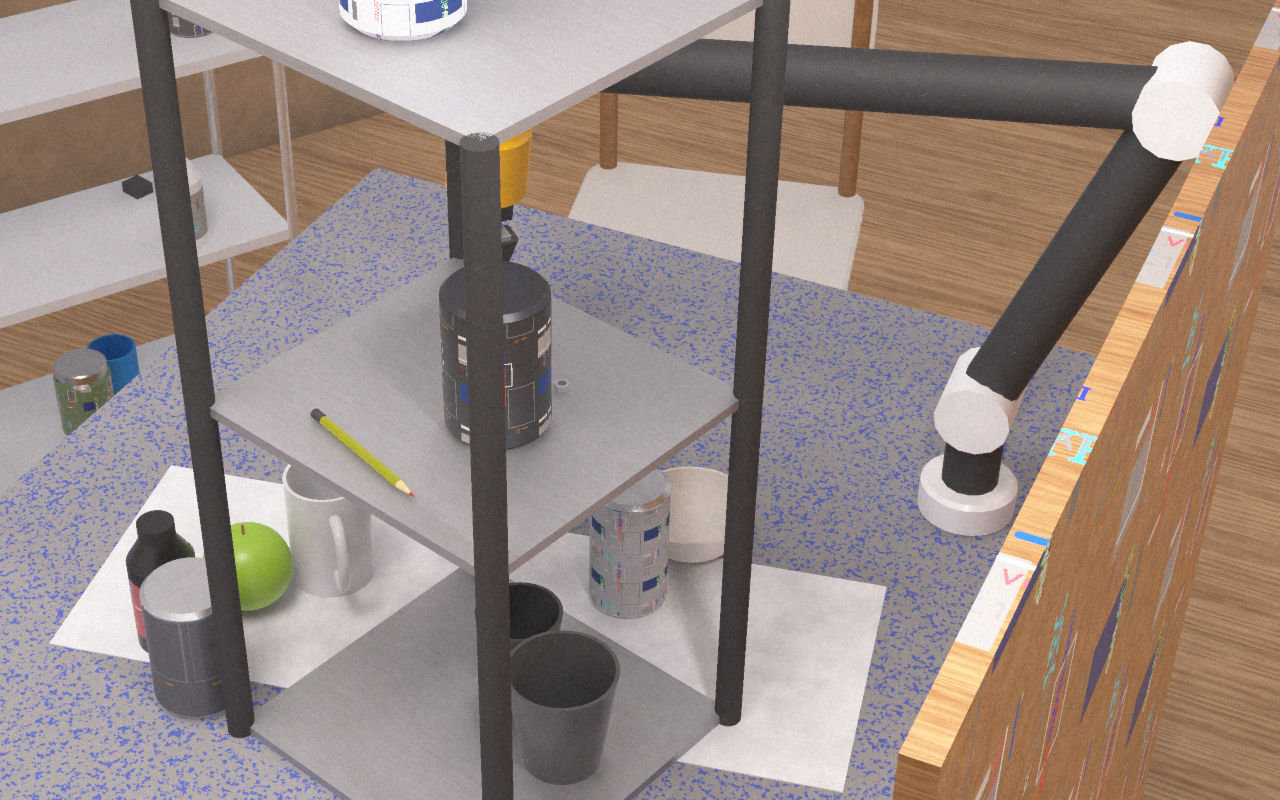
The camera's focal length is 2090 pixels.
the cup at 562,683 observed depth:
1.6 m
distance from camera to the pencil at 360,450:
1.4 m
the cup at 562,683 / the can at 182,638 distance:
0.3 m
